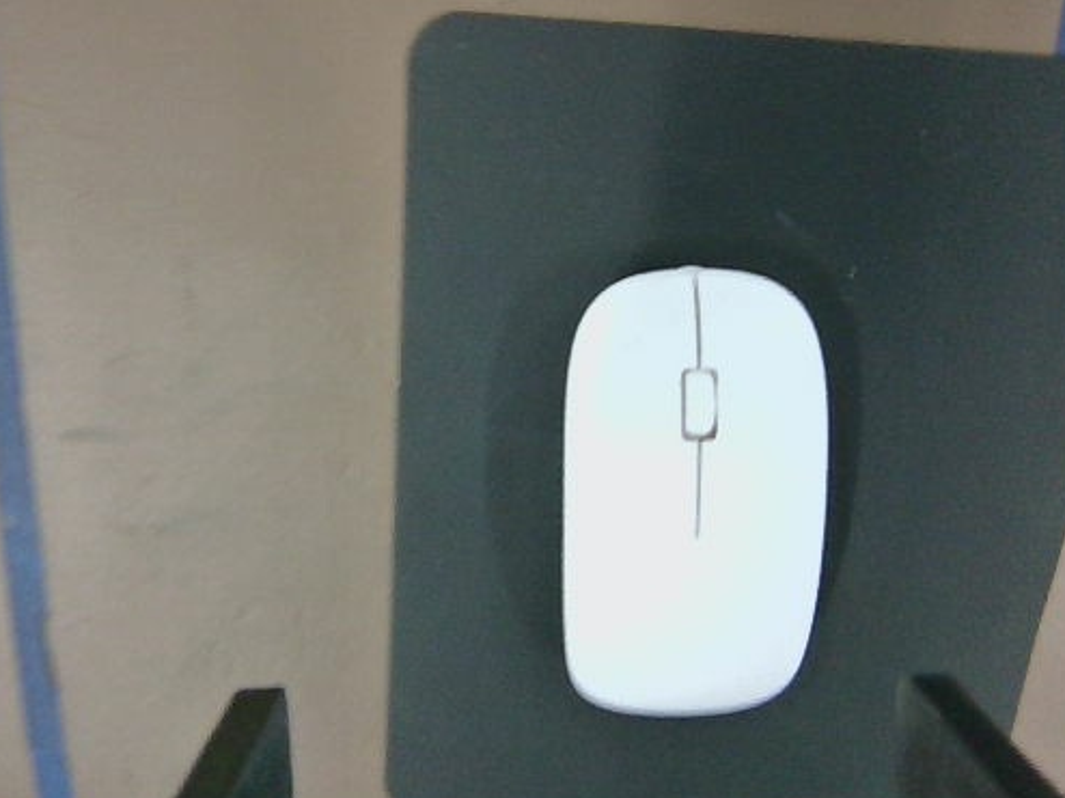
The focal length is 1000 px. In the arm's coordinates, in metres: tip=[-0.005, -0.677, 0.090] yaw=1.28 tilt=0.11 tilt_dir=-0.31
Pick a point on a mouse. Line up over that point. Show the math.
Mouse: pixel (697, 395)
Spot straight below the gripper: (568, 536)
Gap right in the picture ≈ 0.029 m
Gap up in the picture ≈ 0.033 m
Picture right, in the arm's axes = (cos(yaw), sin(yaw)) = (cos(1.28), sin(1.28)) = (0.287, 0.958)
Picture up, in the arm's axes = (-sin(yaw), cos(yaw)) = (-0.958, 0.287)
Move = gap right * picture right + gap up * picture up = 0.029 * (0.287, 0.958) + 0.033 * (-0.958, 0.287) = (-0.023, 0.037) m
Target = tip + move = (-0.005, -0.677) + (-0.023, 0.037) = (-0.028, -0.640) m
Length of the move = sqrt((-0.023)^2 + 0.037^2) = 0.044 m
Lined up to begin with (within 0.02 m)? 0.044 >= 0.02, so no
